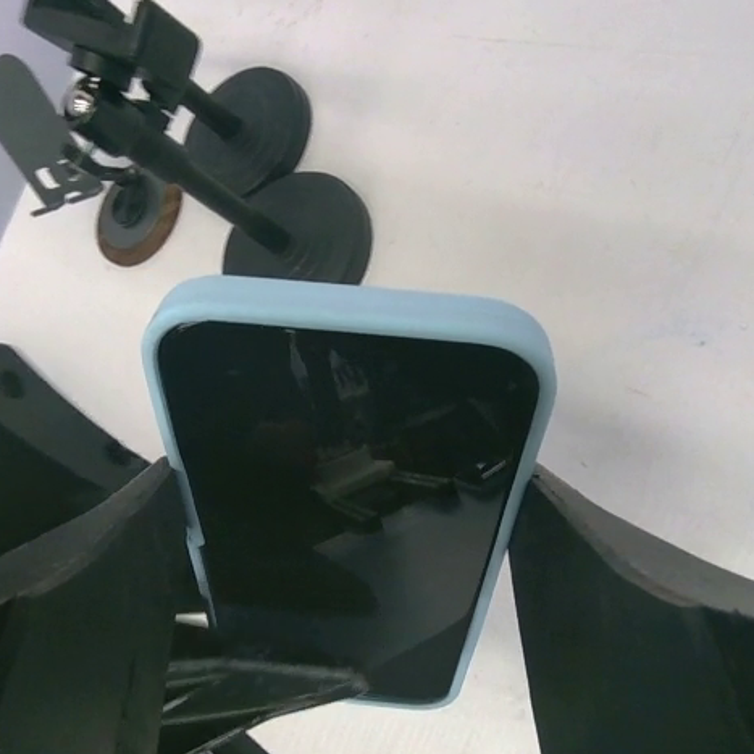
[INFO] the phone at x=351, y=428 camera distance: 121 mm
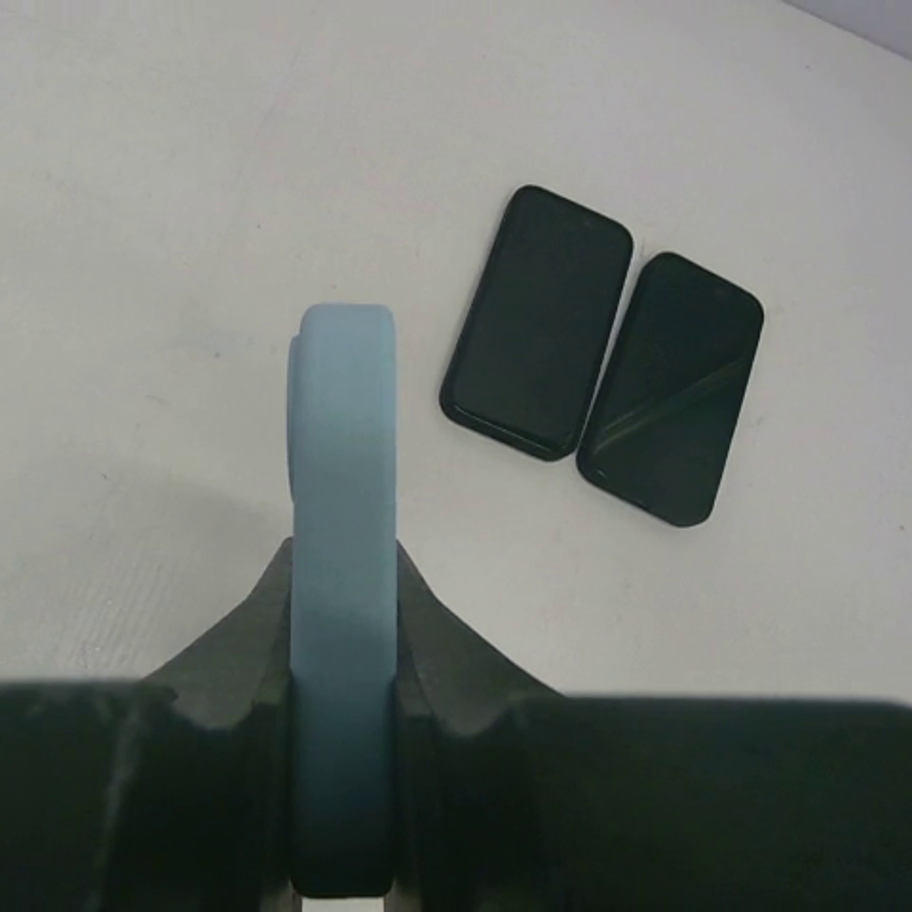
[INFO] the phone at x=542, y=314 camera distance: 396 mm
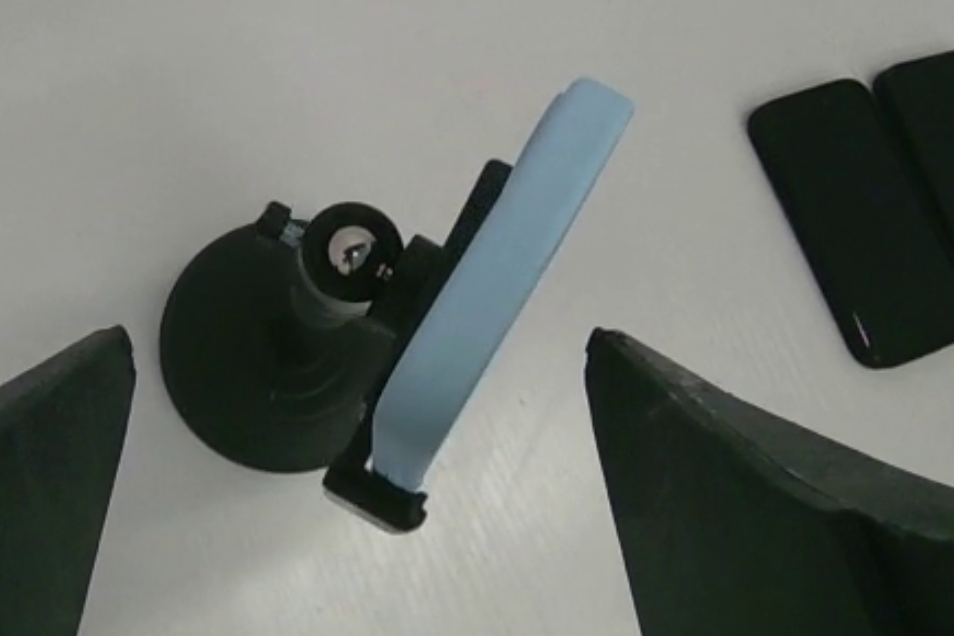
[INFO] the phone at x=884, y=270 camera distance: 443 mm
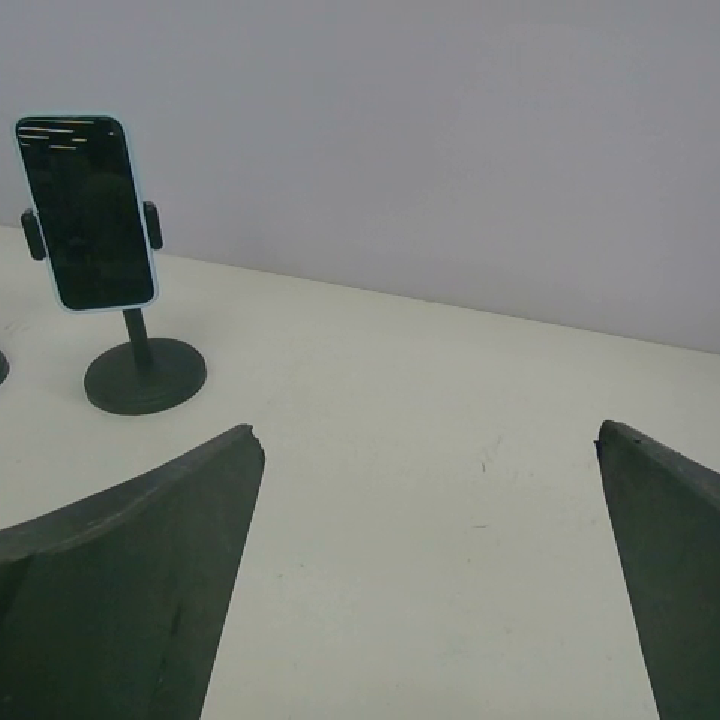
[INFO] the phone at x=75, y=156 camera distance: 425 mm
